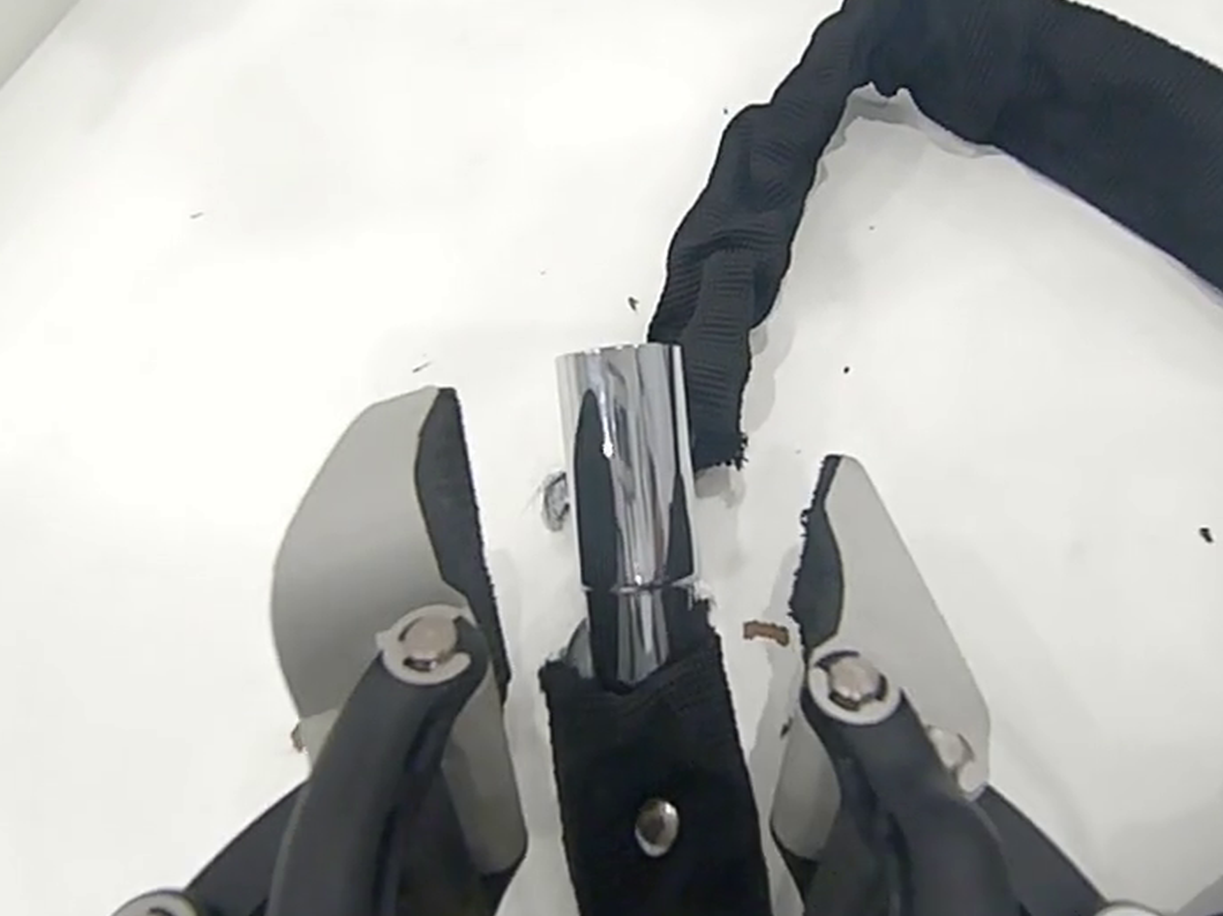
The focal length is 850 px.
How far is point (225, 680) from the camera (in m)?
0.152
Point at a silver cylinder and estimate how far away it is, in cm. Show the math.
Position in the image: (618, 392)
Endpoints: (615, 346), (653, 672)
Apparent size = √((653 − 615)² + (672 − 346)²) = 328 px
Physical size ≈ 4.7 cm
Depth = focal length × physical size / apparent size = 850 × 4.7 / 328 = 12.2 cm
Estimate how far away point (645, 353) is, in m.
0.124
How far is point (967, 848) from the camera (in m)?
0.074
